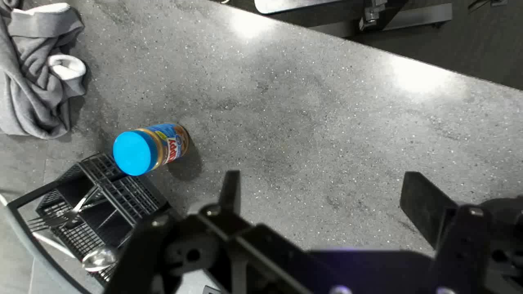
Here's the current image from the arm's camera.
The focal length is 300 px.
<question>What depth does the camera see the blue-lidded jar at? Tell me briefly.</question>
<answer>Looks like 0.474m.</answer>
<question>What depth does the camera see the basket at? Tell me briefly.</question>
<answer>Looks like 0.553m.</answer>
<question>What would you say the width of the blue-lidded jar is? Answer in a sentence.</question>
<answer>That'd be about 0.073m.</answer>
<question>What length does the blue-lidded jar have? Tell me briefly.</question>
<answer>About 0.146m.</answer>
